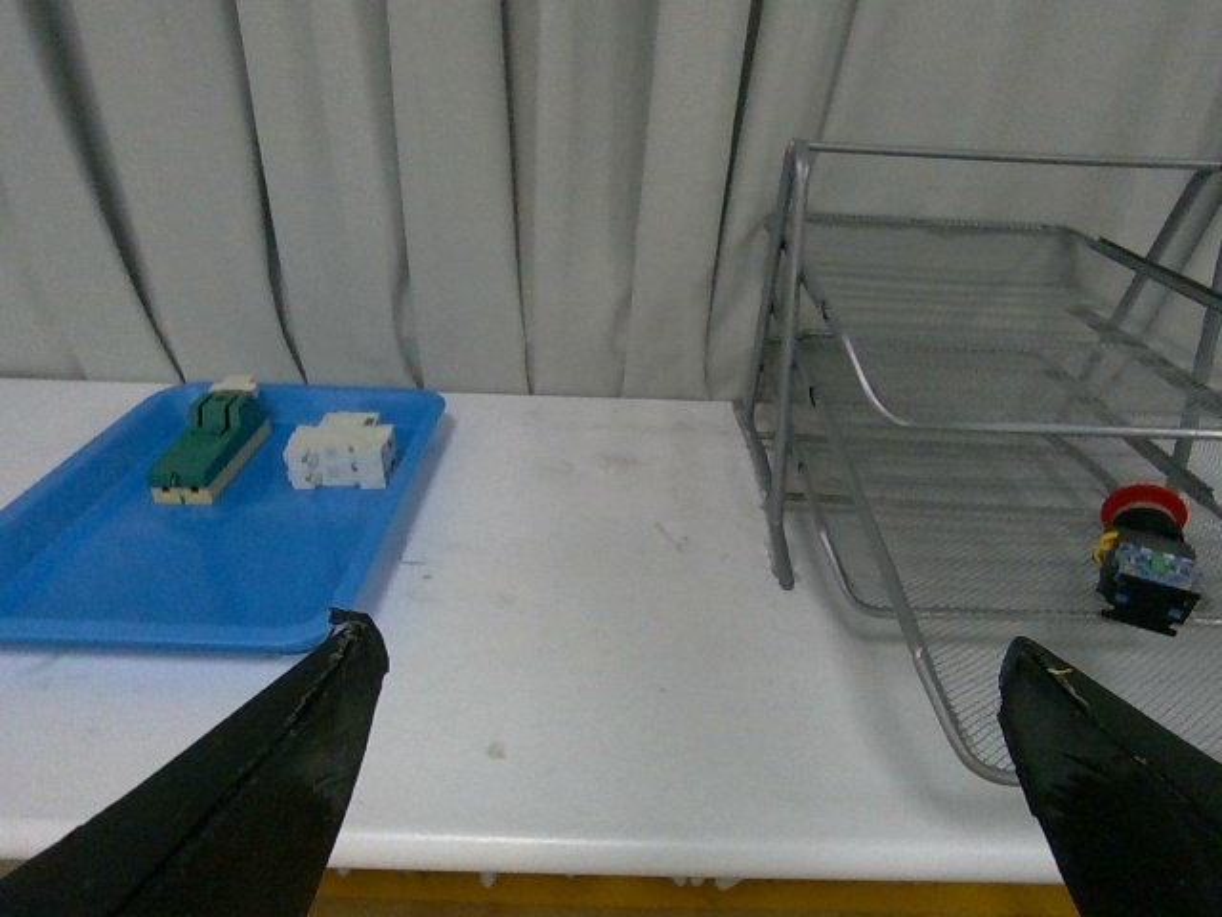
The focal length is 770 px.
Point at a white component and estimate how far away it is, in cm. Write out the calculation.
Location: (340, 451)
Edge pixels: (285, 450), (396, 450)
Apparent size = 396 − 285 = 111 px
Real size ≈ 8.3 cm
Depth = focal length × real size / apparent size = 770 × 8.3 / 111 = 57.6 cm
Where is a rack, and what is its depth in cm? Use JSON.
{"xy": [781, 383], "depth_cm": 52.1}
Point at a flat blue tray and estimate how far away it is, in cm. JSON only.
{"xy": [117, 572], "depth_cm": 51.0}
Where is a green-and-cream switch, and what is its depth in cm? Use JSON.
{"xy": [205, 440], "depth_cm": 60.6}
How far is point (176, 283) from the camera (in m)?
0.684
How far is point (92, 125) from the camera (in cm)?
61.6
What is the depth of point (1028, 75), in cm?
58.1
